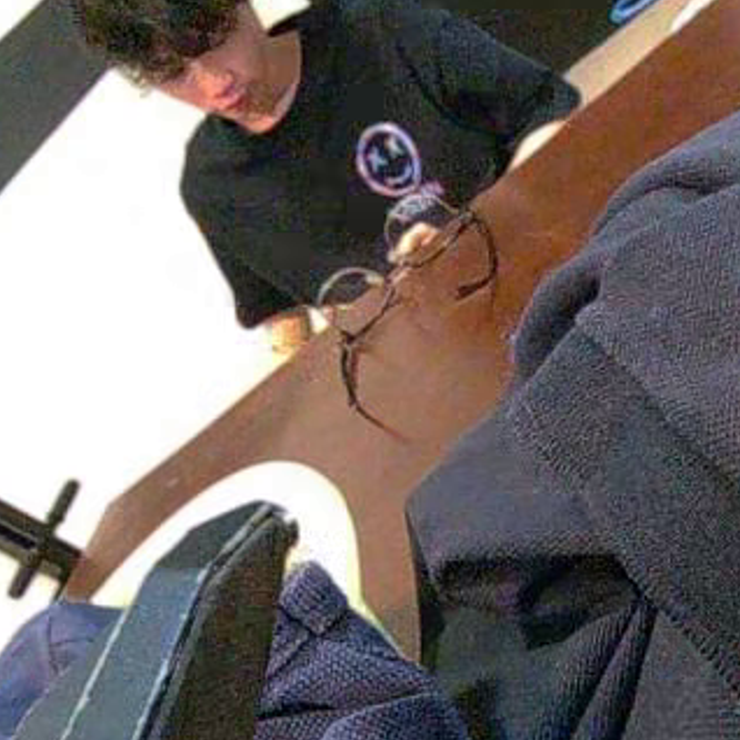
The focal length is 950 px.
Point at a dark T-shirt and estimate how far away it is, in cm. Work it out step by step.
Position in the image: (410, 103)
Endpoints: (208, 244), (478, 30)
Apparent size = sqrt((478 - 208)^2 + (244 - 30)^2) = 345 px
True size ≈ 39.2 cm
Depth = focal length * true size / apparent size = 950 * 39.2 / 345 = 107.9 cm
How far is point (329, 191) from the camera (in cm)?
104.5
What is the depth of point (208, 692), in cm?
8.3
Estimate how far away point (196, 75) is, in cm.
93.7
